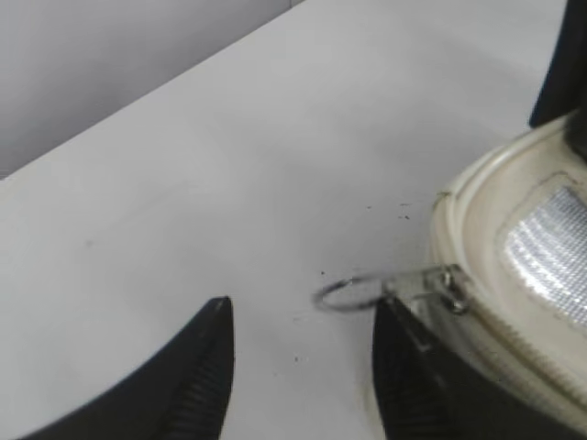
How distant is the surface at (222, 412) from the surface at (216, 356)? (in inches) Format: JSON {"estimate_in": 0.7}
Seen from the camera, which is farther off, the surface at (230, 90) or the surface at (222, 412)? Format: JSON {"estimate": "surface at (230, 90)"}
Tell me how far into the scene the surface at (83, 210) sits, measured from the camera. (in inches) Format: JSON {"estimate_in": 11.8}
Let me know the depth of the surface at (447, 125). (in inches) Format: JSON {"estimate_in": 13.8}
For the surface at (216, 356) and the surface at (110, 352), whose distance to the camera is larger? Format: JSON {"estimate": "surface at (110, 352)"}
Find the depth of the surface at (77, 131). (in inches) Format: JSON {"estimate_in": 14.9}
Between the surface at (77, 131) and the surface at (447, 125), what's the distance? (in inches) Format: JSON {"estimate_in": 11.8}
